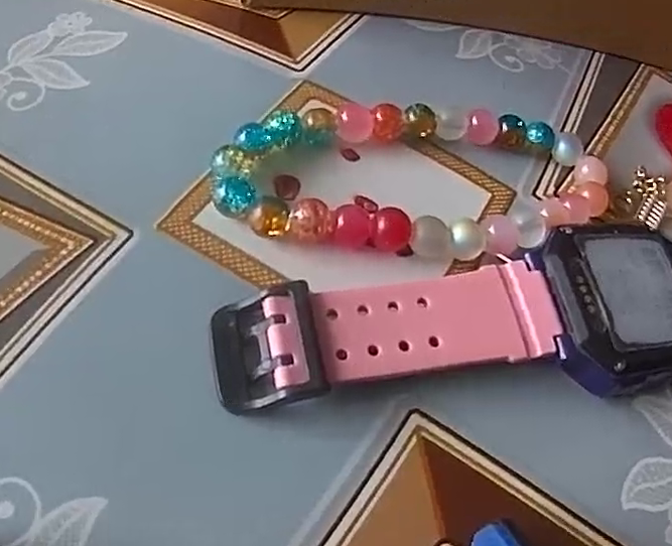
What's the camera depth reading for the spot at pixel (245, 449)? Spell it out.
one hundred fourteen millimetres
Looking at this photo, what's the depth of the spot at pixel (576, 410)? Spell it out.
one hundred thirty-two millimetres
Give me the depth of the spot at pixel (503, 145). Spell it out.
one hundred seventy-three millimetres
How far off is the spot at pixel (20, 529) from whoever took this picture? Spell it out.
ninety-seven millimetres
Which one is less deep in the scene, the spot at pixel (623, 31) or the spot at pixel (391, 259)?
the spot at pixel (391, 259)
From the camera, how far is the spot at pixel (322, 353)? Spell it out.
one hundred twenty-one millimetres
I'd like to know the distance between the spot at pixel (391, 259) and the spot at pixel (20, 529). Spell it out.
ninety-nine millimetres
